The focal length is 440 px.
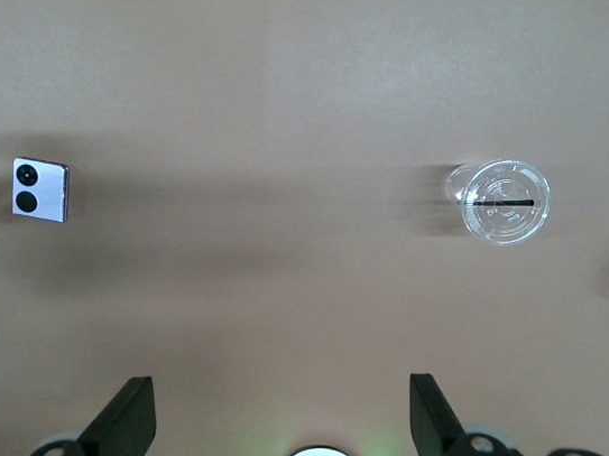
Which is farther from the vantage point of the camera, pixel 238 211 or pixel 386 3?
pixel 238 211

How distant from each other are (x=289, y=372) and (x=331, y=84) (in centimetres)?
44.9

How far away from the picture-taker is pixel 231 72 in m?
0.59

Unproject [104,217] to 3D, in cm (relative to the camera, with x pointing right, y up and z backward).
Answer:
(-30.0, 1.5, -65.5)

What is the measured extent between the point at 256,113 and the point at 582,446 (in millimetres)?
752

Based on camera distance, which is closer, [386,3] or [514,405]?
[386,3]

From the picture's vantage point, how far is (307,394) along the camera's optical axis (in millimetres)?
712

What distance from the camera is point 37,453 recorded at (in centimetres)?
10.5

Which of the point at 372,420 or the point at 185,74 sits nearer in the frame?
the point at 185,74

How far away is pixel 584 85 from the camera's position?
0.57m

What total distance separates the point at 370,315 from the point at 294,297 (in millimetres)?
121

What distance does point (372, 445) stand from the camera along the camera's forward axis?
2.392 ft

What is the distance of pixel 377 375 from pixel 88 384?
48.1 centimetres

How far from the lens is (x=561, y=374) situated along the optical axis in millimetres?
680

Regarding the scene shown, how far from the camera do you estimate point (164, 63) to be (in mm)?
597

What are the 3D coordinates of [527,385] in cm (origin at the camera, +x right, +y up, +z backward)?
(35.8, -25.4, -68.7)

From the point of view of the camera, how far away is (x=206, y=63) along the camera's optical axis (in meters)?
0.59

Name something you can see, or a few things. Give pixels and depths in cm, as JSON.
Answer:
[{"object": "phone", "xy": [40, 189], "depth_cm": 63.0}]
